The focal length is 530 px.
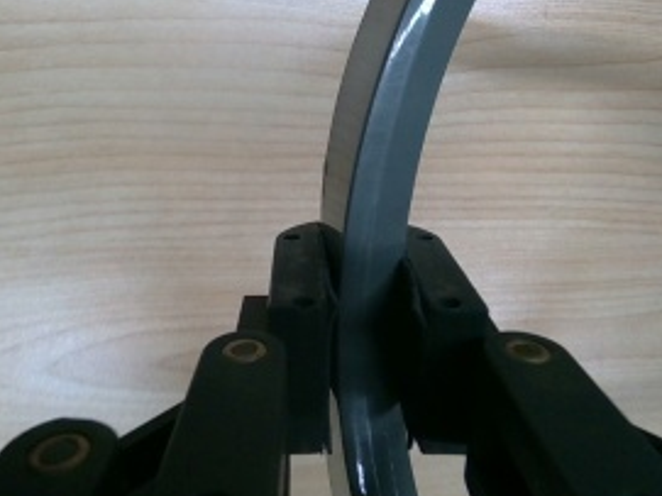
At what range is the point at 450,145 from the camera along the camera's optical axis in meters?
0.217

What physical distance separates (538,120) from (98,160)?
0.175m

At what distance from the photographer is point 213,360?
7.0cm

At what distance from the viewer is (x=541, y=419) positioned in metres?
0.062

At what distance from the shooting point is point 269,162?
0.198m

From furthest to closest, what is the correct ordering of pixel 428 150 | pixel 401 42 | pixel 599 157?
pixel 599 157, pixel 428 150, pixel 401 42

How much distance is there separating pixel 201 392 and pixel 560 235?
0.686 ft

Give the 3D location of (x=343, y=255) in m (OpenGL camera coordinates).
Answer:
(0.002, -0.001, -0.088)

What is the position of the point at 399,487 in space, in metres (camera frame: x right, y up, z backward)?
(0.011, -0.040, -0.089)

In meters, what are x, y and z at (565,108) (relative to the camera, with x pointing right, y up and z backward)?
(0.099, 0.059, -0.228)

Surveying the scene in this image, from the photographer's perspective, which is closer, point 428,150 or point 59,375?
point 59,375

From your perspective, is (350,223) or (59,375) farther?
(59,375)

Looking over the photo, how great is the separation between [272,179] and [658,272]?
0.611 ft

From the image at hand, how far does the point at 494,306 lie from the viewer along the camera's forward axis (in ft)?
0.765

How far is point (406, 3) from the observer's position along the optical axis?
79mm

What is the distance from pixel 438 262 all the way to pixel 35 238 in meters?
0.151

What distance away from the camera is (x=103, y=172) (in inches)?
7.20

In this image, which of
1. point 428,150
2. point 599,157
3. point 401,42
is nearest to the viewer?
point 401,42

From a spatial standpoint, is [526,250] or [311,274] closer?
[311,274]

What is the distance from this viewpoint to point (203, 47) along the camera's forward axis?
186 millimetres

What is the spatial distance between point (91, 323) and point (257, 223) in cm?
7.1

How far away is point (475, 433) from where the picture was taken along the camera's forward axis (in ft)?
0.259
